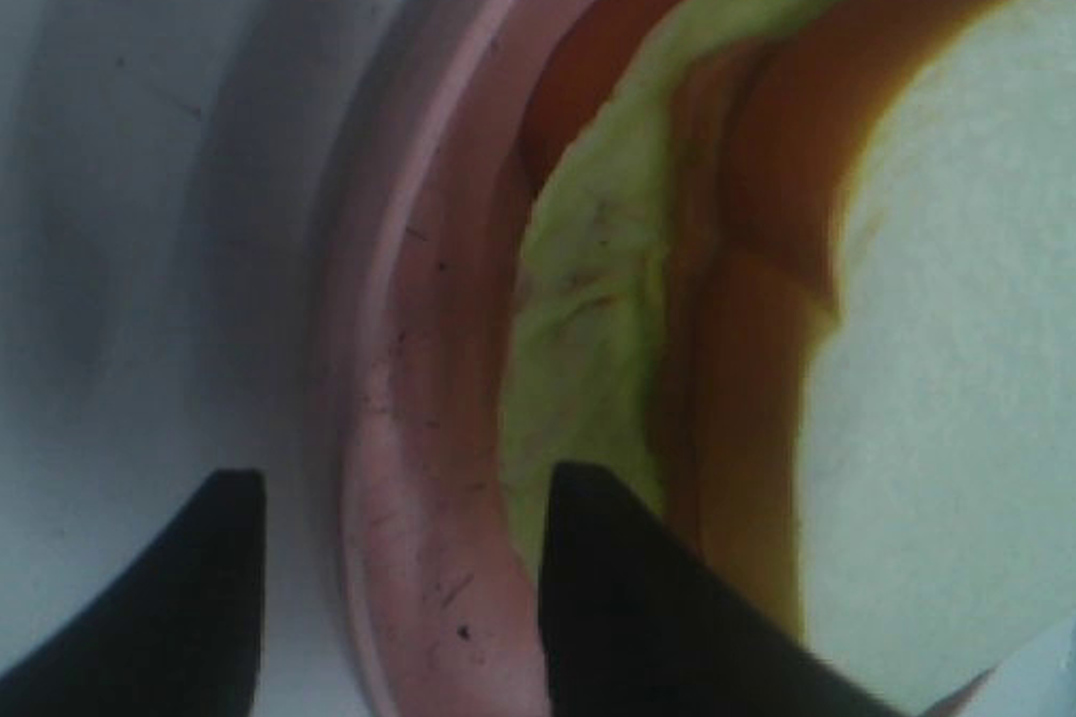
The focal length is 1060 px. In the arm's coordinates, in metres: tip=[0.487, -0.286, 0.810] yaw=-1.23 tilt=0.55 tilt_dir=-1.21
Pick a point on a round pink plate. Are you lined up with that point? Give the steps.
Round pink plate: pixel (406, 331)
Where the gripper would land: (225, 374)
Error right in the image: about 0.027 m
Error up in the image: about 0.004 m
Image right, in the arm's axes = (cos(yaw), sin(yaw)) = (cos(-1.23), sin(-1.23)) = (0.334, -0.942)
Image up, in the arm's axes = (-sin(yaw), cos(yaw)) = (0.942, 0.334)
Move = error right * image right + error up * image up = 0.027 * (0.334, -0.942) + 0.004 * (0.942, 0.334) = (0.013, -0.024) m
New position = tip + move = (0.487, -0.286) + (0.013, -0.024) = (0.500, -0.310) m
Length of the move = sqrt(0.013^2 + (-0.024)^2) = 0.027 m
Lined up (within 0.02 m)? 0.027 >= 0.02, so no
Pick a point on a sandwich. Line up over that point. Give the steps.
Sandwich: pixel (921, 331)
Where the gripper would land: (225, 374)
Error right in the image: about 0.089 m
Error up in the image: about 0.008 m
Image right, in the arm's axes = (cos(yaw), sin(yaw)) = (cos(-1.23), sin(-1.23)) = (0.334, -0.942)
Image up, in the arm's axes = (-sin(yaw), cos(yaw)) = (0.942, 0.334)
Move = error right * image right + error up * image up = 0.089 * (0.334, -0.942) + 0.008 * (0.942, 0.334) = (0.037, -0.081) m
New position = tip + move = (0.487, -0.286) + (0.037, -0.081) = (0.524, -0.367) m
Length of the move = sqrt(0.037^2 + (-0.081)^2) = 0.089 m
Lined up before moving (within 0.02 m)? 0.089 >= 0.02, so no
